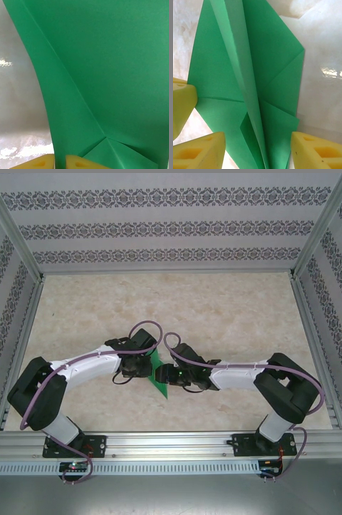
in-plane offset from the tool axis to the paper plane at pixel (114, 75): Right by 32 mm, up by 34 mm
the paper plane at pixel (114, 75) depth estimate: 110 mm
